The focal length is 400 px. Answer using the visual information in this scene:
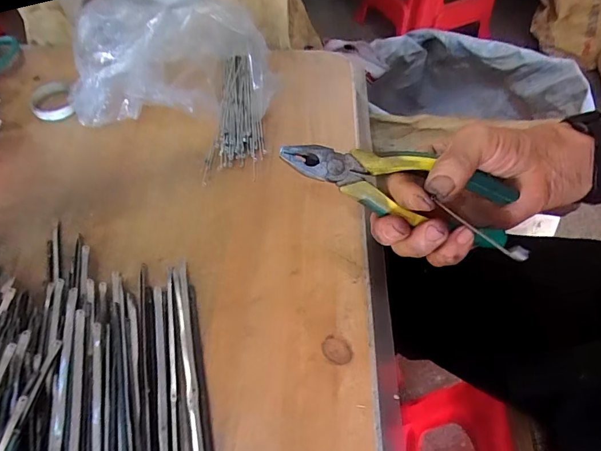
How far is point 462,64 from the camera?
67.1cm

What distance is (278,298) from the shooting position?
0.938 ft

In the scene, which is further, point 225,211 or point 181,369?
point 225,211

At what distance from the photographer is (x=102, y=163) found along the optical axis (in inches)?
13.97

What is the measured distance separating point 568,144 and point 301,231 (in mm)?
202

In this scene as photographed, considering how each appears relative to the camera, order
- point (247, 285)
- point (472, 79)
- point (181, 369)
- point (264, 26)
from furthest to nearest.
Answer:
1. point (472, 79)
2. point (264, 26)
3. point (247, 285)
4. point (181, 369)

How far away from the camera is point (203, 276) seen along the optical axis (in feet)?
0.97

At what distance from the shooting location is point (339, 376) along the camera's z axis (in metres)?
0.25

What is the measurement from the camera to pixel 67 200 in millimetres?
331

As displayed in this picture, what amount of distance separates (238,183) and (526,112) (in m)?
0.53

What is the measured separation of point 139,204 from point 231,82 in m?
0.16

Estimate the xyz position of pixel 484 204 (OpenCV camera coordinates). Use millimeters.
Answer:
(129, -14, 280)

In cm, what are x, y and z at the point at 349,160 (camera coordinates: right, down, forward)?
(3.2, -4.3, 26.7)

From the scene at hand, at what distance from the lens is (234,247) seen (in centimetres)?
30.9

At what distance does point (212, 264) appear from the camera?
0.30m

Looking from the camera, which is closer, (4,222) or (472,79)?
(4,222)

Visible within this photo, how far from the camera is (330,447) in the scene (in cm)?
23.1

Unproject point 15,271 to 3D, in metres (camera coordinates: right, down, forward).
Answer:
(-0.208, 0.034, 0.298)

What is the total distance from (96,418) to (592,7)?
6.311 ft

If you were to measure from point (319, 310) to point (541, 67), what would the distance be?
52.8 centimetres

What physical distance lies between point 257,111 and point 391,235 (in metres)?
0.20

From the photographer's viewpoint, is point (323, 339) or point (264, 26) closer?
point (323, 339)

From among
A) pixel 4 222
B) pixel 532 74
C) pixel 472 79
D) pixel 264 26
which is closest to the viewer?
pixel 4 222
